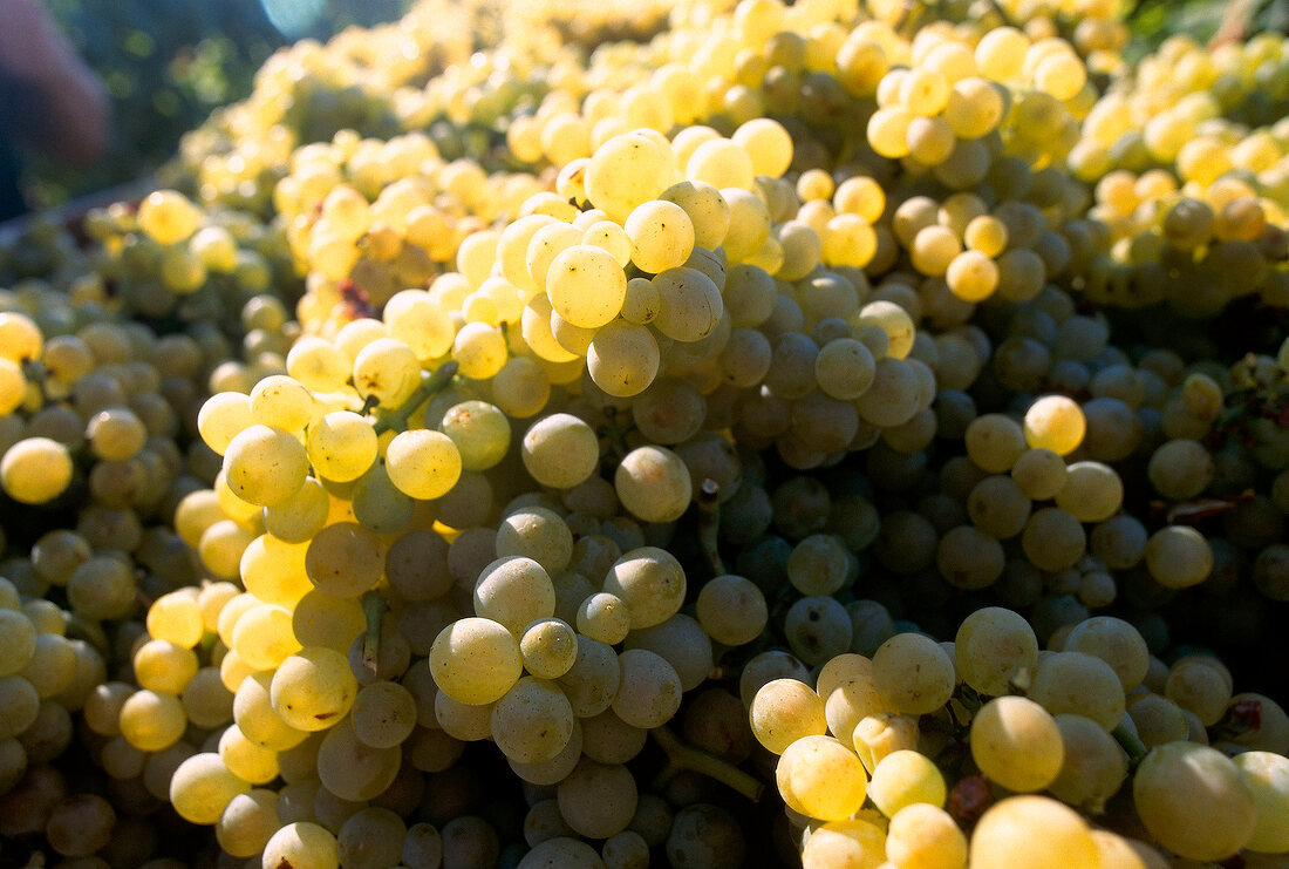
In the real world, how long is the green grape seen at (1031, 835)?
1.3 centimetres
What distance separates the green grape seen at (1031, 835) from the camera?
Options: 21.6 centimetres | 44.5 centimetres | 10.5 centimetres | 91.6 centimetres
10.5 centimetres
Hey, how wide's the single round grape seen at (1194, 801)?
1.3 centimetres
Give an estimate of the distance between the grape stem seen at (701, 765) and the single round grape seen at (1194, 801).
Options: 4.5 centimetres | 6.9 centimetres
6.9 centimetres
